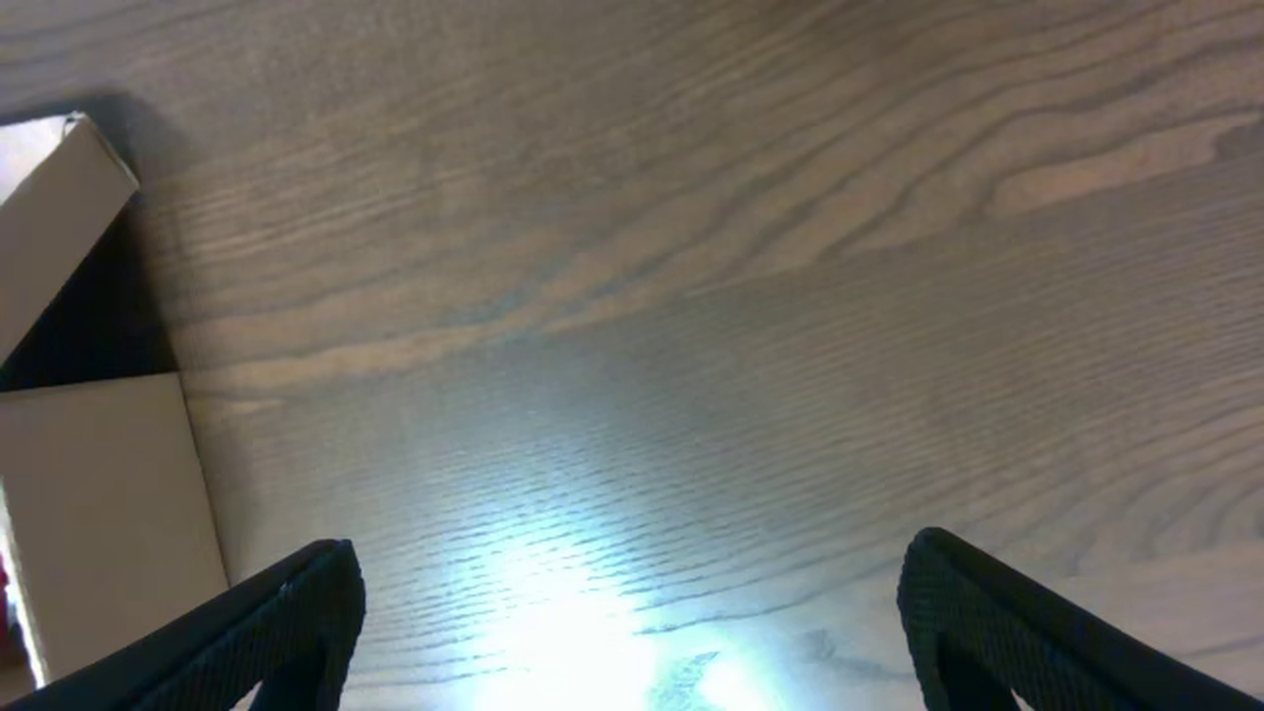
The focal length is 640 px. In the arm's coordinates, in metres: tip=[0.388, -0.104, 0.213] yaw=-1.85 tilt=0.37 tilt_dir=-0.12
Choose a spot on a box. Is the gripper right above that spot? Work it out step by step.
Box: pixel (107, 544)
Where the gripper would land: (655, 394)
Gap right in the picture: about -0.238 m
Gap up in the picture: about -0.062 m
Picture right, in the arm's axes = (cos(yaw), sin(yaw)) = (cos(-1.85), sin(-1.85)) = (-0.276, -0.961)
Picture up, in the arm's axes = (-sin(yaw), cos(yaw)) = (0.961, -0.276)
Move = gap right * picture right + gap up * picture up = -0.238 * (-0.276, -0.961) + (-0.062) * (0.961, -0.276) = (0.006, 0.246) m
Goal = tip + move = (0.388, -0.104) + (0.006, 0.246) = (0.394, 0.142) m
Length of the move = sqrt(0.006^2 + 0.246^2) = 0.246 m
Lined up (within 0.02 m)? 0.246 >= 0.02, so no
